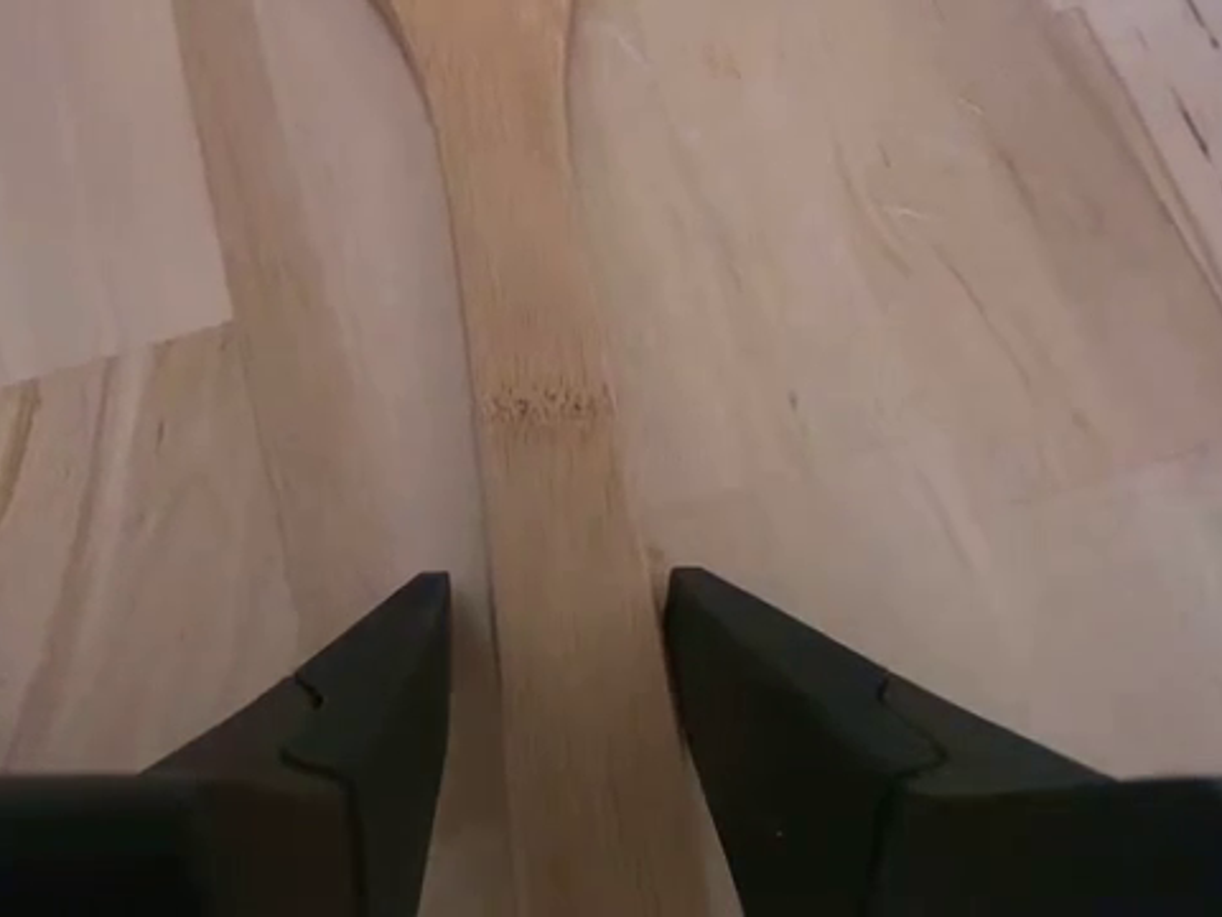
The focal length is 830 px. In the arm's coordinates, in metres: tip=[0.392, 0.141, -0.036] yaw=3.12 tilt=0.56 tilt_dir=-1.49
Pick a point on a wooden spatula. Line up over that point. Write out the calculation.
Wooden spatula: pixel (607, 862)
Going straight down, the gripper lands at: (574, 603)
Offset right in the picture: about 0.004 m
Offset up in the picture: about -0.031 m
Picture right, in the arm's axes = (cos(yaw), sin(yaw)) = (cos(3.12), sin(3.12)) = (-1.000, 0.022)
Picture up, in the arm's axes = (-sin(yaw), cos(yaw)) = (-0.022, -1.000)
Move = offset right * picture right + offset up * picture up = 0.004 * (-1.000, 0.022) + (-0.031) * (-0.022, -1.000) = (-0.003, 0.031) m
Target = tip + move = (0.392, 0.141) + (-0.003, 0.031) = (0.389, 0.172) m
Length of the move = sqrt((-0.003)^2 + 0.031^2) = 0.031 m
Lined up already (within 0.02 m)? 0.031 >= 0.02, so no
